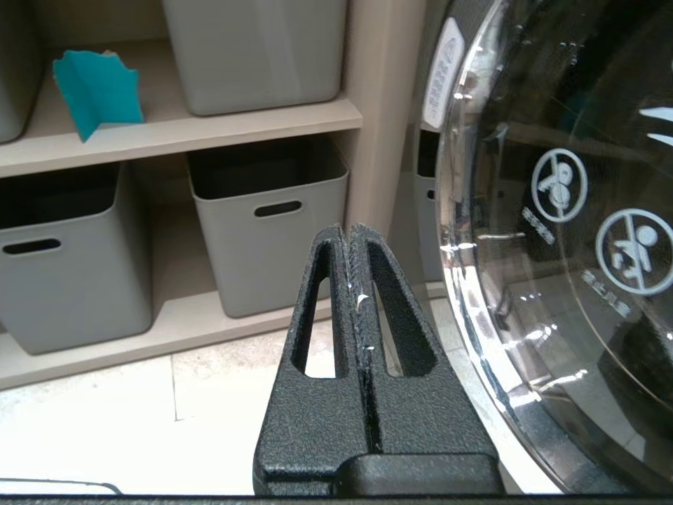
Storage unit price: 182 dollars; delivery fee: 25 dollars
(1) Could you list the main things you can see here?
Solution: Grey bins, shelves, a teal object, a round glass door, black gripper fingers, pale floor
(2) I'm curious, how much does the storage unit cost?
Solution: 182 dollars
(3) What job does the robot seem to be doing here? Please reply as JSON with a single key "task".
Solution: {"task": "possibly doing laundry or tidying near a washing machine and storage shelves"}
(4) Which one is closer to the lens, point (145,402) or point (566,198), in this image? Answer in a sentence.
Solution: Between point (145,402) and point (566,198), the one closer to the camera is point (566,198).
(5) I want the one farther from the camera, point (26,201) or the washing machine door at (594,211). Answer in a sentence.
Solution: As for point (26,201) and the washing machine door at (594,211), the farther away is point (26,201).
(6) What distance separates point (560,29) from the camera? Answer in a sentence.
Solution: In camera coordinates, point (560,29) has a depth of 31.9 centimeters.
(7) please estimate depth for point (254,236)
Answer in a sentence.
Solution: Point (254,236) appears at a camera distance of 73.9 centimeters.
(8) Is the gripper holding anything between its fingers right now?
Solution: No, the fingers are closed together with nothing visible between them.
